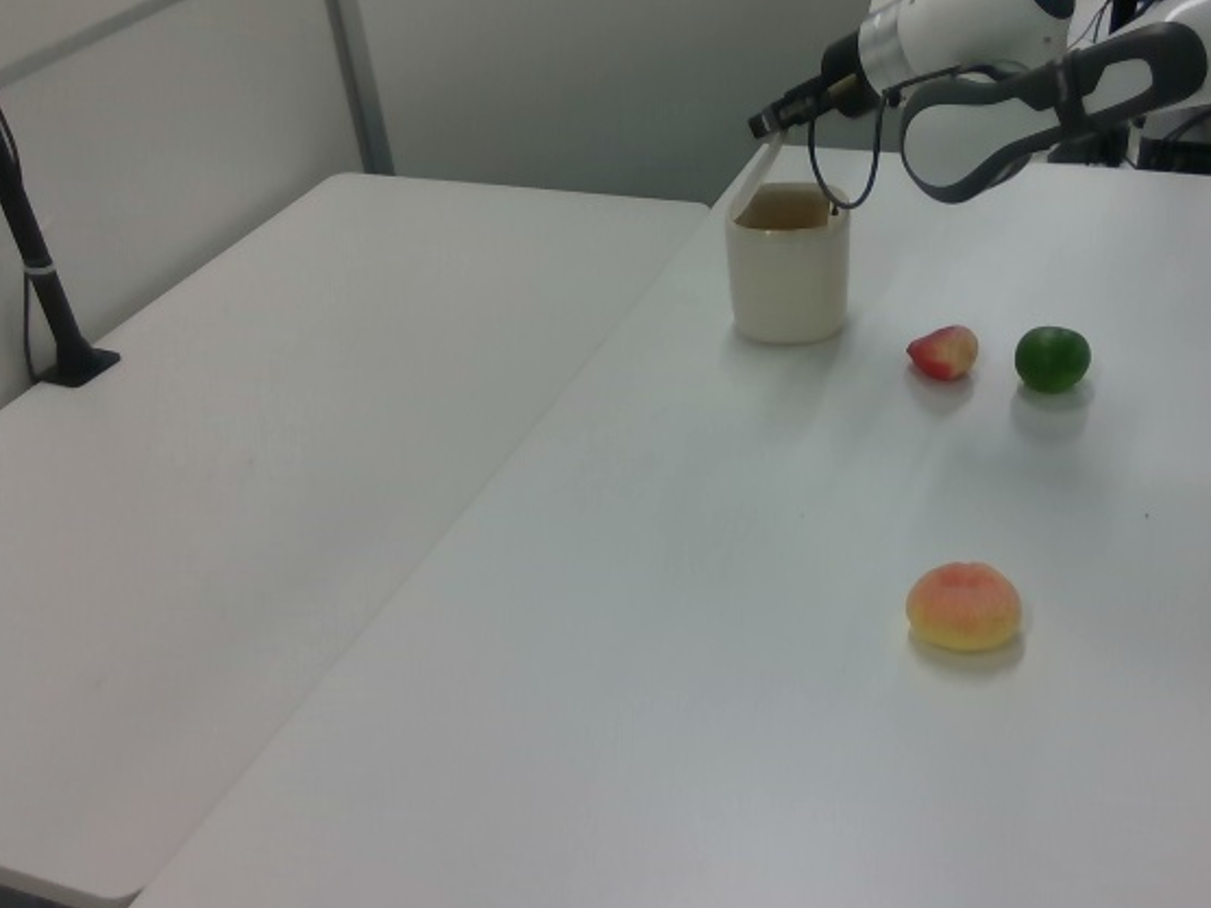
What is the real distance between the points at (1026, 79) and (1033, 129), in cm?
3.9
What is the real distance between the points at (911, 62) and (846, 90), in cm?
8.3
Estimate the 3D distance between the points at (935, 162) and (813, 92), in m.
0.213
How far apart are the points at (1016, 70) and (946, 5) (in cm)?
8.1
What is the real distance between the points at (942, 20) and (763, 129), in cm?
26.2
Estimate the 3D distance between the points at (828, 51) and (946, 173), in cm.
23.1
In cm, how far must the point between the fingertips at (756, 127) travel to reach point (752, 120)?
1.2
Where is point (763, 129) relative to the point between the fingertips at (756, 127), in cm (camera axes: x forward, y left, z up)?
-2.2, -0.6, -0.9
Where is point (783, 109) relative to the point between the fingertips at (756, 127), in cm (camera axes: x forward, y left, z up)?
-10.5, -2.0, -1.3
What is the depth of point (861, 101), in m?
1.244
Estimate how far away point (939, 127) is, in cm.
108.8
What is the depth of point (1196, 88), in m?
0.989
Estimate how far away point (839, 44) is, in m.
1.246
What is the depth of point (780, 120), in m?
1.276
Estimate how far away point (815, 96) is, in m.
1.265
